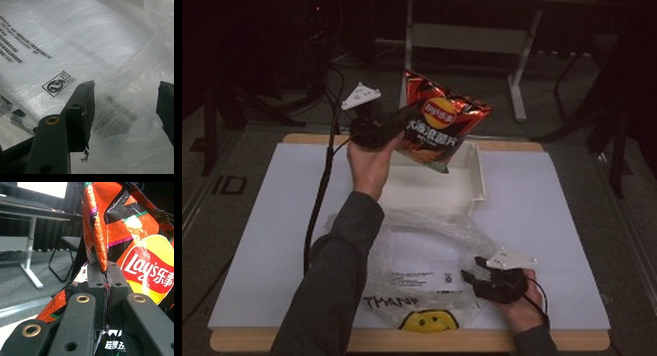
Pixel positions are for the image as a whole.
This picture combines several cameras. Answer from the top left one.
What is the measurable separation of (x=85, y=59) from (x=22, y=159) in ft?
0.35

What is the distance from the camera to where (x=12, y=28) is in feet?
0.57

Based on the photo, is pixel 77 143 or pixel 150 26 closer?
pixel 77 143

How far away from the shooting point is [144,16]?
188 mm

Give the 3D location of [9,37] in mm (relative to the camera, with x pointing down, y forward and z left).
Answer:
(-48, 166, 75)

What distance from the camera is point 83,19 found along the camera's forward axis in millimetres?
185

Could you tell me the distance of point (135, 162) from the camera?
10.3 centimetres

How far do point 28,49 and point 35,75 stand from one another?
0.03m

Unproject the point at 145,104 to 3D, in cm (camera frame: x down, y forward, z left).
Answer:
(1.4, 11.7, -4.5)

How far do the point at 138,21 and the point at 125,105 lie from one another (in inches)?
4.54

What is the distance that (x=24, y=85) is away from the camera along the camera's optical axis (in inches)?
5.52

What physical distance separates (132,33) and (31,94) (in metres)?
0.12

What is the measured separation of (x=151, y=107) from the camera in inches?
4.42

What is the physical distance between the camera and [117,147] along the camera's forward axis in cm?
11.0

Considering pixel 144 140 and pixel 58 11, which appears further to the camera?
pixel 58 11

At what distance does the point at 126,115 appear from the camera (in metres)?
0.12

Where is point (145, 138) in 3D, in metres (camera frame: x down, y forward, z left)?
(0.034, 0.099, -0.038)

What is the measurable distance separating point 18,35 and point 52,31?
0.110ft

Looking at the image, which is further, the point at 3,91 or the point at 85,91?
the point at 3,91

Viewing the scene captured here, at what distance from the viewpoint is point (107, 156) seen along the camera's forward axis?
109 millimetres

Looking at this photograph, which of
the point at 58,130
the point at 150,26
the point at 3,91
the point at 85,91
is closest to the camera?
the point at 58,130

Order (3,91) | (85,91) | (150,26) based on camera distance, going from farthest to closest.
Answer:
(150,26) → (3,91) → (85,91)

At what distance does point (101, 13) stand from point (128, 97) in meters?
0.12
